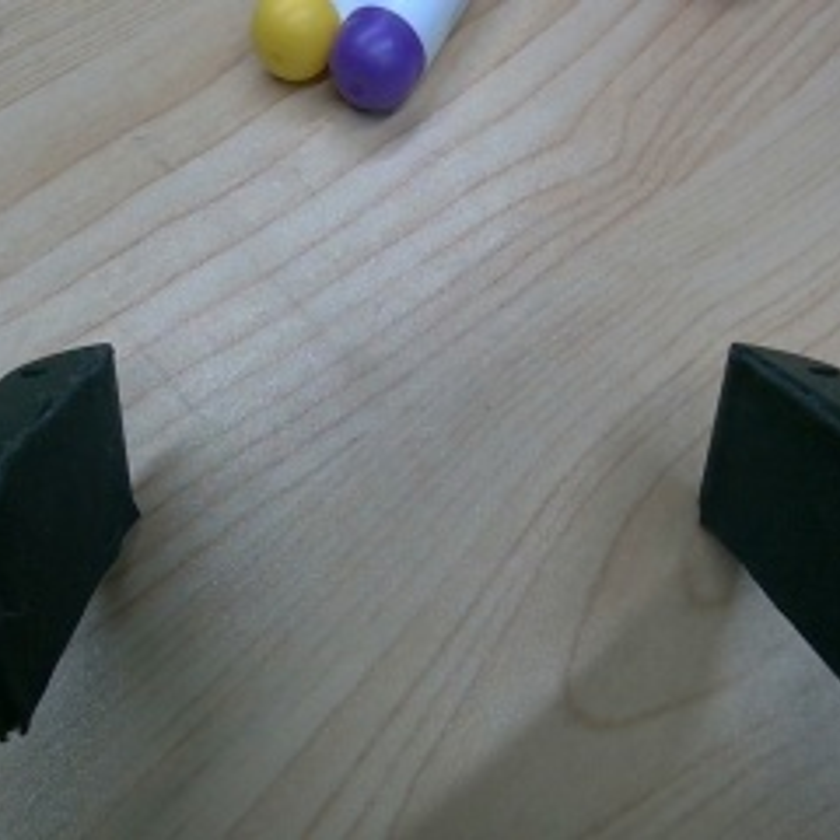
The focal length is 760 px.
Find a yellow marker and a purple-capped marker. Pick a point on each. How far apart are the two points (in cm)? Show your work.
Yellow marker: pixel (306, 36), depth ≈ 12.2 cm
Purple-capped marker: pixel (383, 78), depth ≈ 12.0 cm
Gap across the image ≈ 1.5 cm
Depth gap = 12.2 - 12.0 = 0.2 cm
Total distance = sqrt(gap across the image^2 + depth gap^2) = sqrt(1.5^2 + 0.2^2) = 1.5 cm
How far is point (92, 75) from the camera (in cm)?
13.3
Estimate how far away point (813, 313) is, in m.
0.114
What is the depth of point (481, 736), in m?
0.090
